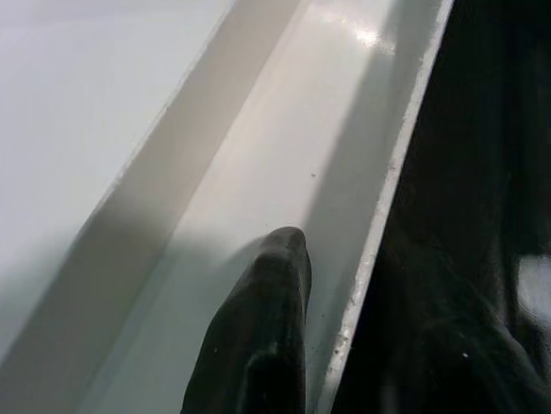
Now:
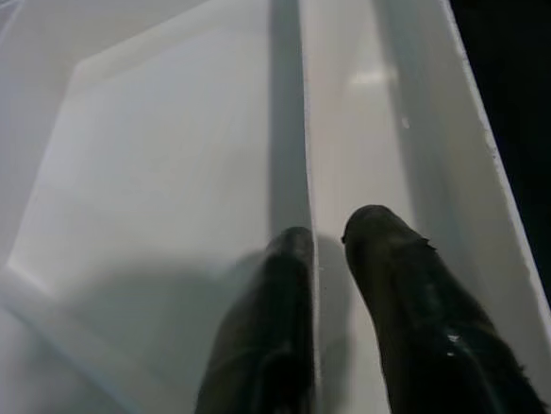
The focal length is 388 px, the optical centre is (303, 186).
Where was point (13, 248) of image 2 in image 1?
out of view
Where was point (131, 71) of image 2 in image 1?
out of view
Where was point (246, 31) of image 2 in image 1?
out of view
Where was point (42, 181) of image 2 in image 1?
out of view
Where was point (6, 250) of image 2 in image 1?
out of view
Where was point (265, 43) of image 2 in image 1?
out of view
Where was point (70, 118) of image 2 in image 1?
out of view
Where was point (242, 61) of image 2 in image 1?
out of view
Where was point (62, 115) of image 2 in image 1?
out of view
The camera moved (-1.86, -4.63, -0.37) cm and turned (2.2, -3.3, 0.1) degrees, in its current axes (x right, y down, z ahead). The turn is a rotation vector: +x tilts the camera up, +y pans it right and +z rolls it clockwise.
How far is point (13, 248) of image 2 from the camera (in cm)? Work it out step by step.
Same point in image 1: out of view, so can't triangulate
Depth by eye ≈ 16.1 cm
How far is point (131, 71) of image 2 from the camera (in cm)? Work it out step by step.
Same point in image 1: out of view, so can't triangulate
Depth by eye ≈ 21.8 cm
